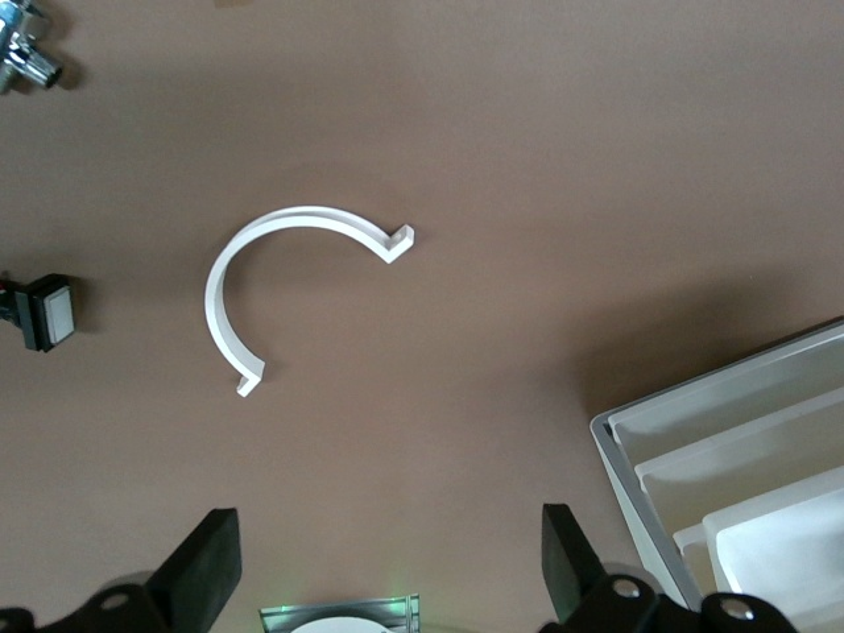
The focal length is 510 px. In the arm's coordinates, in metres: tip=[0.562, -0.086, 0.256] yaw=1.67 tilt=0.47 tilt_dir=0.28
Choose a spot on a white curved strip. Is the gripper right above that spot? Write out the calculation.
White curved strip: at (388, 247)
Where the gripper would land: (379, 231)
Offset right in the image ≈ 0.006 m
Offset up in the image ≈ -0.010 m
Image right, in the arm's axes = (cos(yaw), sin(yaw)) = (cos(1.67), sin(1.67)) = (-0.099, 0.995)
Image up, in the arm's axes = (-sin(yaw), cos(yaw)) = (-0.995, -0.099)
Move = offset right · image right + offset up · image up = 0.006 · (-0.099, 0.995) + (-0.010) · (-0.995, -0.099) = (0.009, 0.007) m
Goal = tip + move = (0.562, -0.086) + (0.009, 0.007) = (0.571, -0.079) m
Distance to move = √(0.009² + 0.007²) = 0.011 m
Lined up (within 0.02 m)? 0.011 < 0.02, so yes
